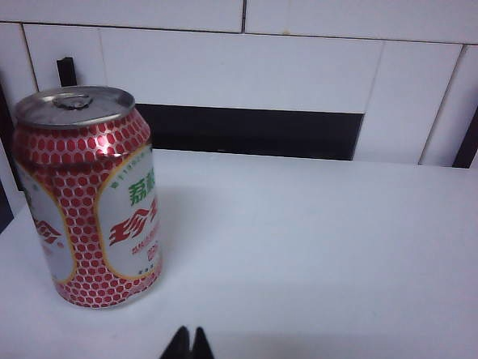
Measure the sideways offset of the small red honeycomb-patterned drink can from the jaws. 5.5 centimeters to the left.
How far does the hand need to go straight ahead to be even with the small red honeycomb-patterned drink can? 7.8 centimeters.
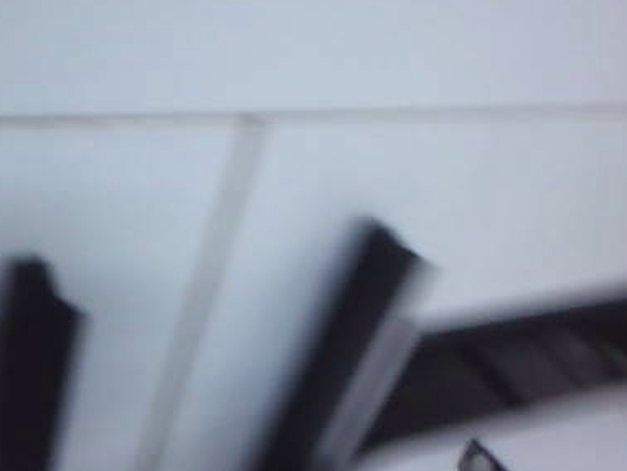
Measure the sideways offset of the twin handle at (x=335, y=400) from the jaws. 3.1 centimeters to the right.
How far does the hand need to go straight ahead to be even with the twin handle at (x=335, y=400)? 6.0 centimeters.
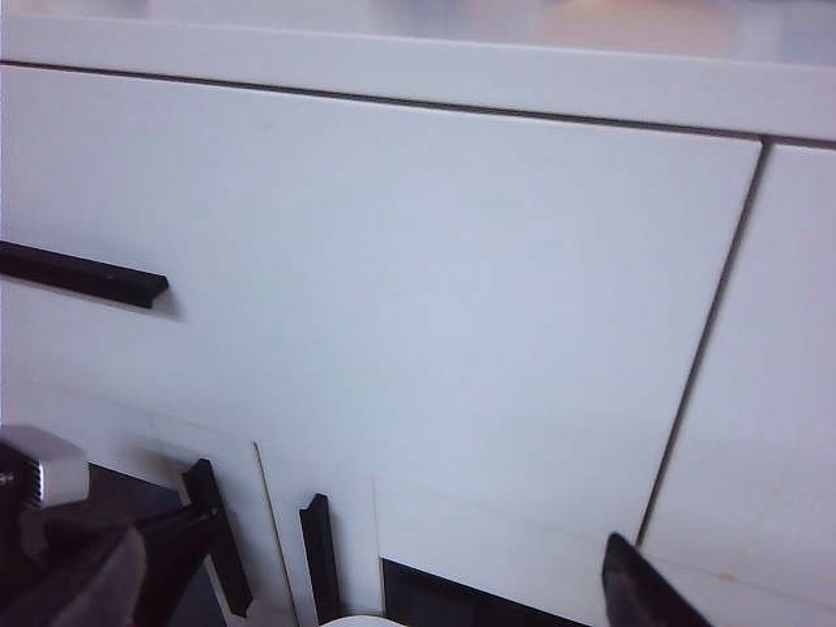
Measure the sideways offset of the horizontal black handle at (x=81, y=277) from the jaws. 15.0 centimeters to the left.
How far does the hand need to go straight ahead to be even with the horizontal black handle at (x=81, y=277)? 17.3 centimeters.
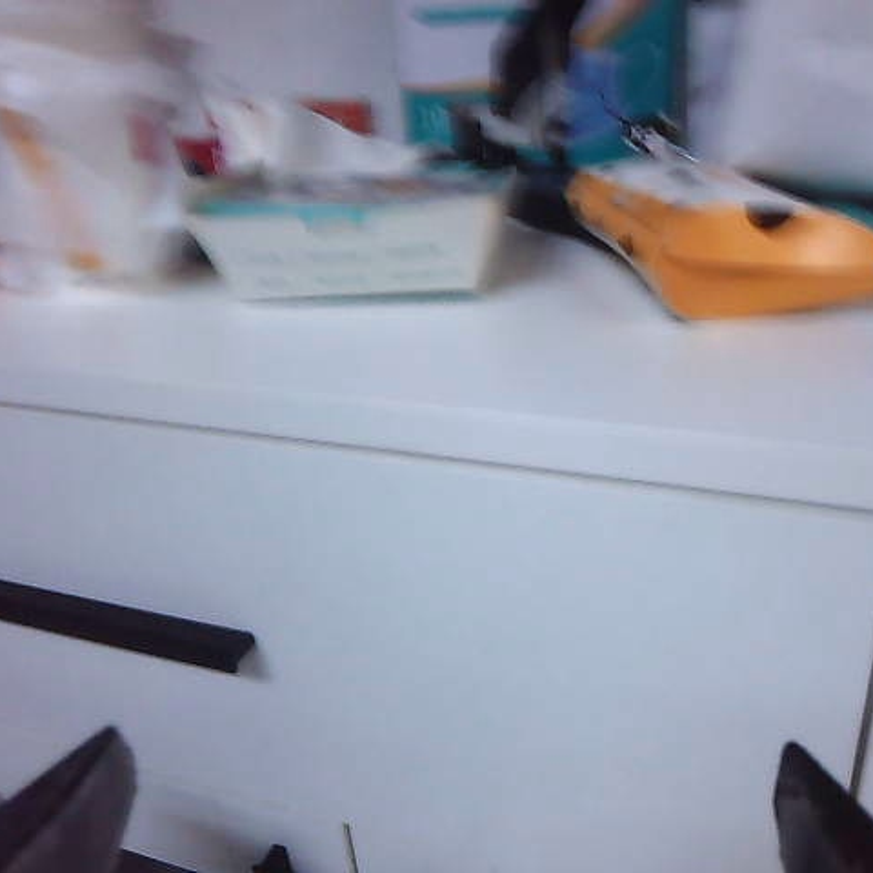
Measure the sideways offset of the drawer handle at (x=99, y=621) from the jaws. 16.6 centimeters to the left.
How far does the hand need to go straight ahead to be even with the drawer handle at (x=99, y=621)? 17.8 centimeters.
